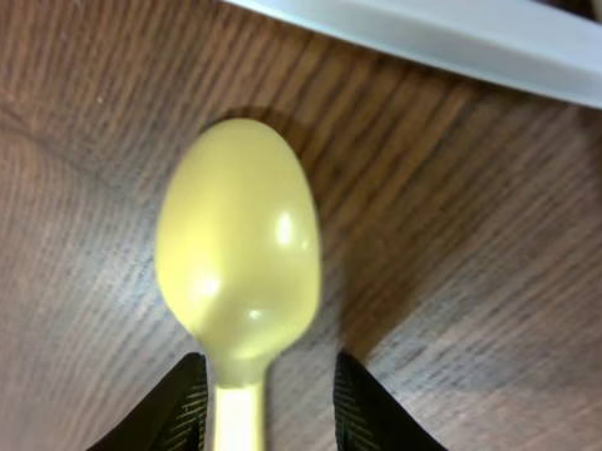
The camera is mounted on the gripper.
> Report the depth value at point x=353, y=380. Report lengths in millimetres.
80 mm or so.
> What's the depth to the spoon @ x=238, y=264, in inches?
Roughly 3 in.
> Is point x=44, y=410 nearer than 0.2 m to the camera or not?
Yes.
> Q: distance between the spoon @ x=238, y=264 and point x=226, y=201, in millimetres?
About 12 mm apart.
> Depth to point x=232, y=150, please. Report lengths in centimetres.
It's 7 cm away.
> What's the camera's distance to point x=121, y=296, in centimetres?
The camera is 10 cm from point x=121, y=296.
